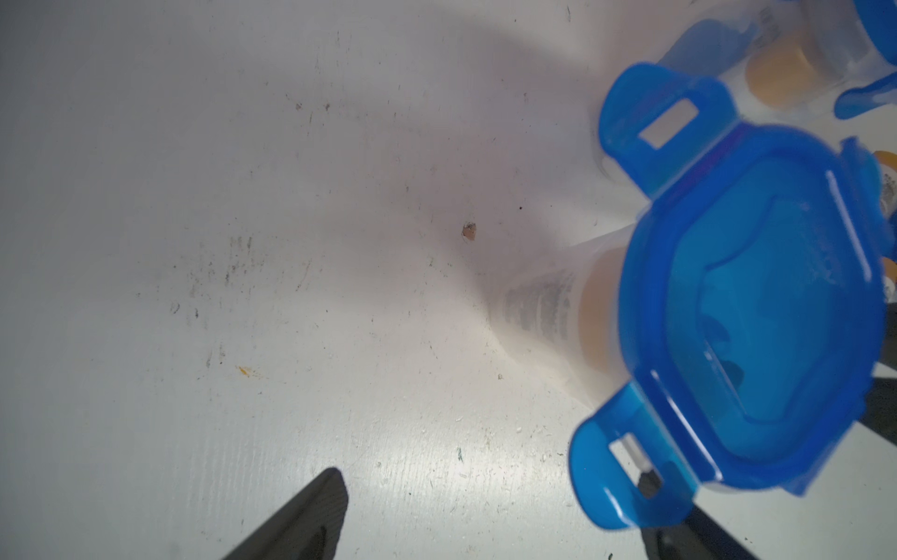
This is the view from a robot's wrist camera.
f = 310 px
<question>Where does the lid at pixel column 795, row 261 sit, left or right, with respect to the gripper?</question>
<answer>right</answer>
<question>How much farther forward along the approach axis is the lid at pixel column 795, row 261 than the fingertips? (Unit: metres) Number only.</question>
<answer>0.019</answer>
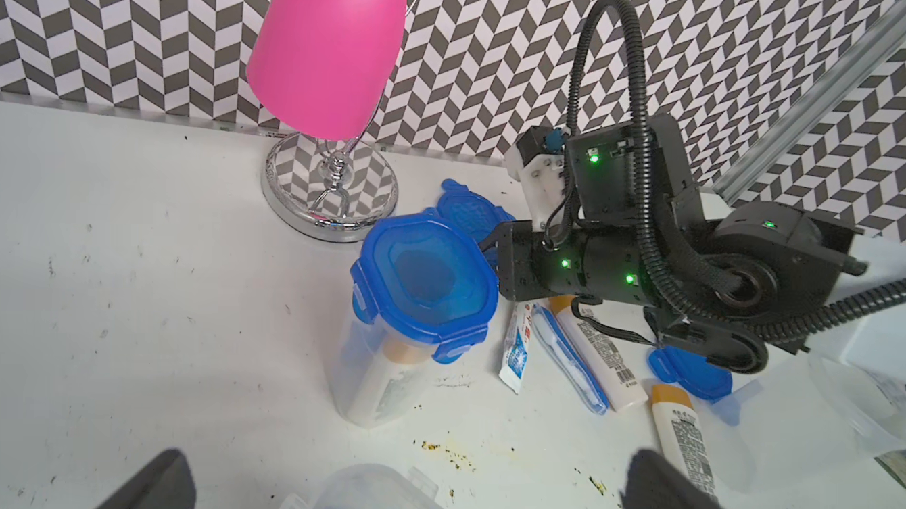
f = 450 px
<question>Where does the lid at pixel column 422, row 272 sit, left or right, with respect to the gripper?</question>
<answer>right</answer>
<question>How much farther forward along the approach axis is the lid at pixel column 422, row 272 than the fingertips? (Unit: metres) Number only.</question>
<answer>0.162</answer>
